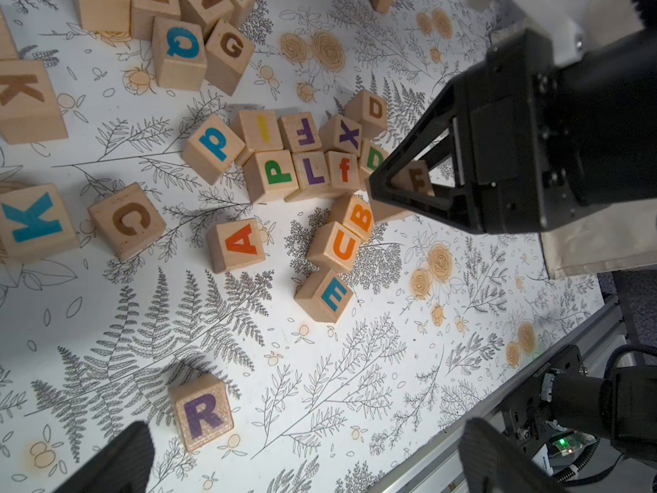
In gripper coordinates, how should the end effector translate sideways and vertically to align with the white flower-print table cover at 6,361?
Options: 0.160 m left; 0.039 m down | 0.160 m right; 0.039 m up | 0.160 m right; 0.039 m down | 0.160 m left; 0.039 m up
0.160 m left; 0.039 m down
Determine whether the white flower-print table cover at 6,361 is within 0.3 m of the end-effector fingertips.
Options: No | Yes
Yes
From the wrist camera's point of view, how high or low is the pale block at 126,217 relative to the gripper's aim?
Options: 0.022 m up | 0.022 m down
0.022 m up
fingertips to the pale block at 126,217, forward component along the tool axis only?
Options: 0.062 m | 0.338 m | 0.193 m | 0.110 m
0.110 m
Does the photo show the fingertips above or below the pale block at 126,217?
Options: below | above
below
